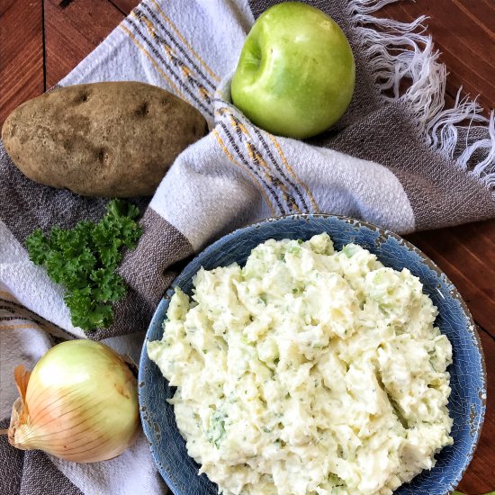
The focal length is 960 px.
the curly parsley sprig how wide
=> About 3.3 inches.
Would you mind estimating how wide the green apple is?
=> About 2.9 inches.
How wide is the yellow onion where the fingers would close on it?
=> About 3.0 inches.
